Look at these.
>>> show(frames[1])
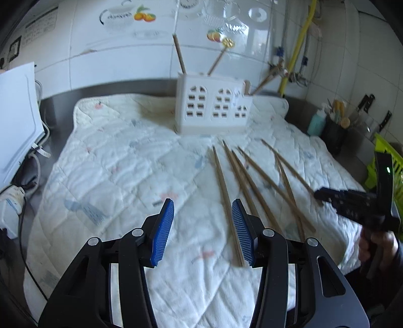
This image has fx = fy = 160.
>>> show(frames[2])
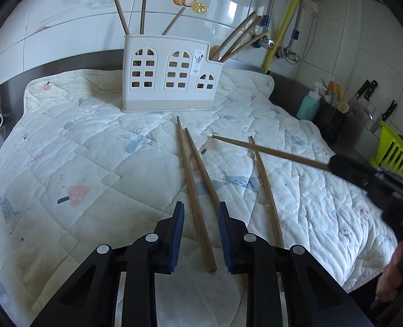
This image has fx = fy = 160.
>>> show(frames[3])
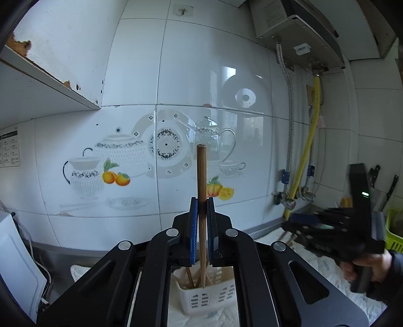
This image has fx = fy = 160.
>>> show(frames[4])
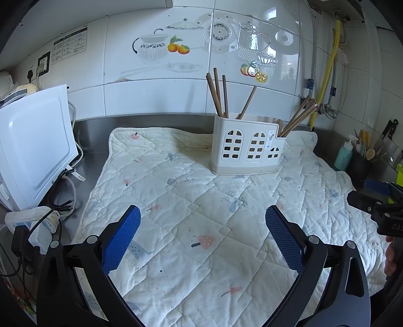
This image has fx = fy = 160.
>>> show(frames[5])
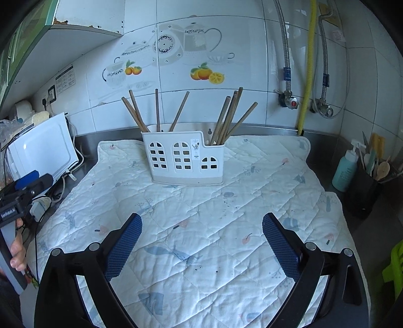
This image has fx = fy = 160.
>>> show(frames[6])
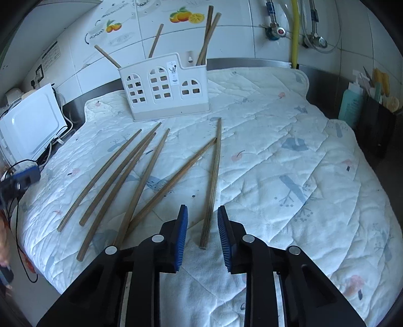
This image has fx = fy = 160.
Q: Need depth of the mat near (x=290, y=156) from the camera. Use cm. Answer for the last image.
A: 18.5 cm
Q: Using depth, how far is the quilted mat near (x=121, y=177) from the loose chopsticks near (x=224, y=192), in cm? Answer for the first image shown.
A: 16.6 cm
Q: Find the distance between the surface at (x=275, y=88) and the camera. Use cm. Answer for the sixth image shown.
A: 36.5 cm
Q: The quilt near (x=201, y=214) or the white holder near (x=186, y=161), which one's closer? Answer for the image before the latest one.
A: The quilt
